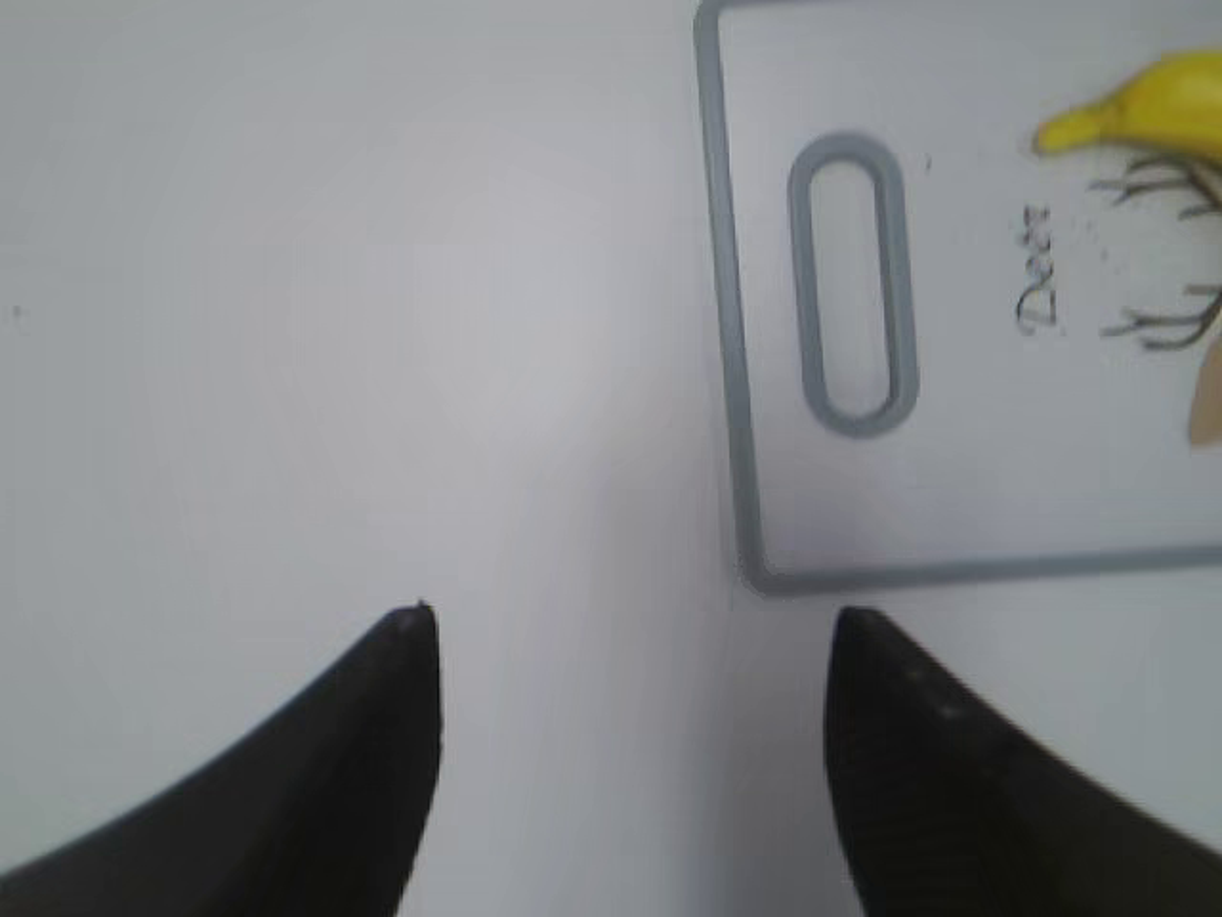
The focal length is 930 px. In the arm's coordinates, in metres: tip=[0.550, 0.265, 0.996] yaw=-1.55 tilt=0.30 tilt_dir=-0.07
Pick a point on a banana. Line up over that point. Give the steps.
Banana: at (1169, 109)
Going straight down, the gripper lands at: (606, 484)
Error right in the image ~ 0.181 m
Error up in the image ~ 0.127 m
Image right, in the arm's axes = (cos(yaw), sin(yaw)) = (cos(-1.55), sin(-1.55)) = (0.021, -1.000)
Image up, in the arm's axes = (-sin(yaw), cos(yaw)) = (1.000, 0.021)
Move = error right * image right + error up * image up = 0.181 * (0.021, -1.000) + 0.127 * (1.000, 0.021) = (0.131, -0.178) m
Goal = tip + move = (0.550, 0.265) + (0.131, -0.178) = (0.681, 0.087) m
Length of the move = sqrt(0.131**2 + (-0.178)**2) = 0.221 m
Lined up to begin with (within 0.02 m)? 0.221 >= 0.02, so no
